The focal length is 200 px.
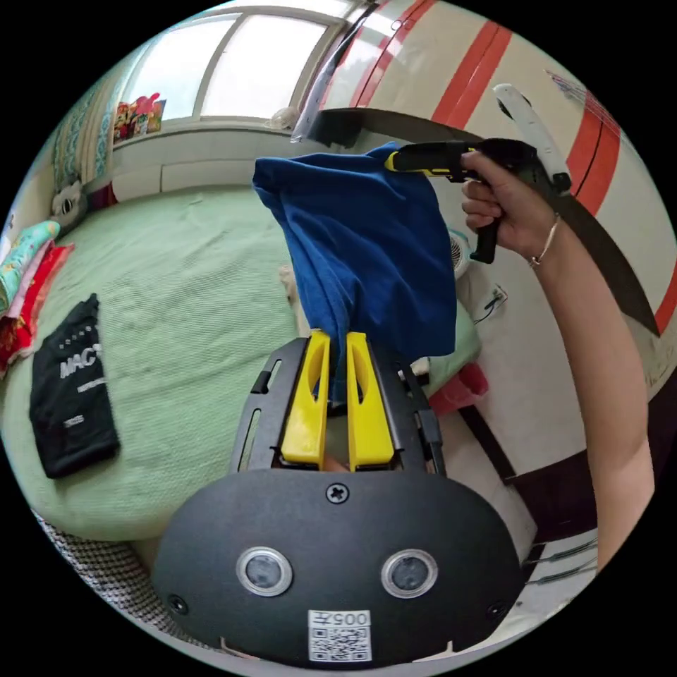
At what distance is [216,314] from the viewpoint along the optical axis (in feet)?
1.354

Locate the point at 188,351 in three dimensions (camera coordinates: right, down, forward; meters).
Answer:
(-0.318, 0.016, 0.341)

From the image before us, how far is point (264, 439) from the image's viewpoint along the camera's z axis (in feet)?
0.212

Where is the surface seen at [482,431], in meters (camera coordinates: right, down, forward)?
(0.934, 0.581, 1.051)

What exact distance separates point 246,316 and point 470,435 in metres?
1.444

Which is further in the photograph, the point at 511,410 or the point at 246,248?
the point at 511,410

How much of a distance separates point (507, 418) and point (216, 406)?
139.7 centimetres

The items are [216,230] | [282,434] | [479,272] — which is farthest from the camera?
[479,272]

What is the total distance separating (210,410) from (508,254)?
119.5cm

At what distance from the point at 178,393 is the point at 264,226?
736 mm

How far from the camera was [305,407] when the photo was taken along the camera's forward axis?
0.078m

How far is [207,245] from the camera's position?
0.550 meters

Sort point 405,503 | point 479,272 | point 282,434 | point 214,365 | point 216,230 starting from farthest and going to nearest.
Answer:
point 479,272, point 216,230, point 214,365, point 282,434, point 405,503

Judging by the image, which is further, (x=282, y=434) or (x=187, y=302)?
(x=187, y=302)

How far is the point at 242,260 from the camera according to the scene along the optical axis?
0.548 metres

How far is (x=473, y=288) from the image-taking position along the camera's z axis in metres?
0.874

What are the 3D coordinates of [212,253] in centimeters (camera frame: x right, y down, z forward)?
(-42.1, -29.4, 52.8)

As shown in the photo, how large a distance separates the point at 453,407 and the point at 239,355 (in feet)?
3.438

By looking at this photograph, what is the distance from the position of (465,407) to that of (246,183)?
7.122 feet

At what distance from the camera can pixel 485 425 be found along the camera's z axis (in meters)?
1.023

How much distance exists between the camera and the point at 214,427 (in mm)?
287

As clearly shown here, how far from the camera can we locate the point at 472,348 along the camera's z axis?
72.8 cm

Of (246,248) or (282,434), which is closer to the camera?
(282,434)
